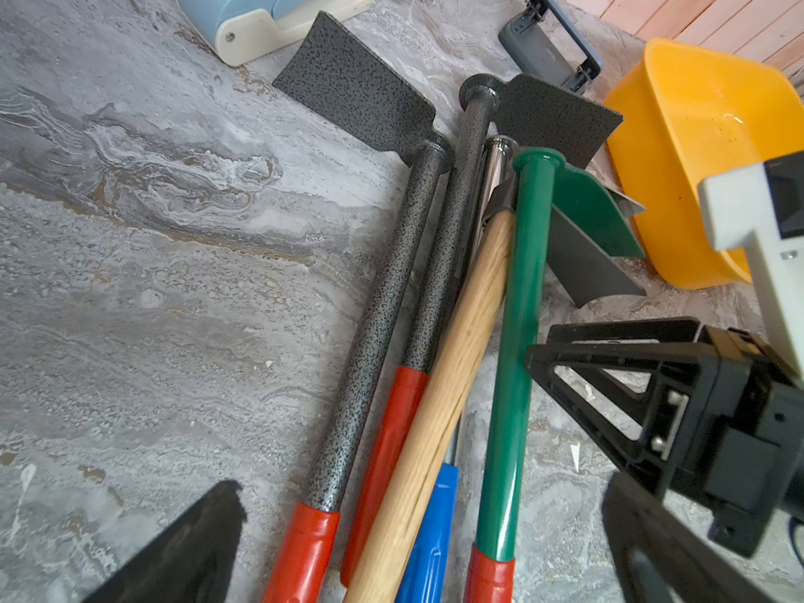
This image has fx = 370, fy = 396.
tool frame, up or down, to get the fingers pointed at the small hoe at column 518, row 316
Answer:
down
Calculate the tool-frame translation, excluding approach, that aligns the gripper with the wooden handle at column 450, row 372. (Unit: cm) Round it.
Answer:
right by 2 cm, down by 5 cm
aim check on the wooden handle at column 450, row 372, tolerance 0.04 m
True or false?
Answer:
false
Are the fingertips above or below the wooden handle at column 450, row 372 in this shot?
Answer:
below
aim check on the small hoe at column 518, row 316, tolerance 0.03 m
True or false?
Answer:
false
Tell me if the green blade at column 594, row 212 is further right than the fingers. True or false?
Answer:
true
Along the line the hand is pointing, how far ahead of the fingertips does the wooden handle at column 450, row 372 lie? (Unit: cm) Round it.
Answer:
10 cm
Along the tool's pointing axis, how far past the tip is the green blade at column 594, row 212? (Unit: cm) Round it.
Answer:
21 cm
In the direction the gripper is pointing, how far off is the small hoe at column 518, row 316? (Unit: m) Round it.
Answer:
0.12 m
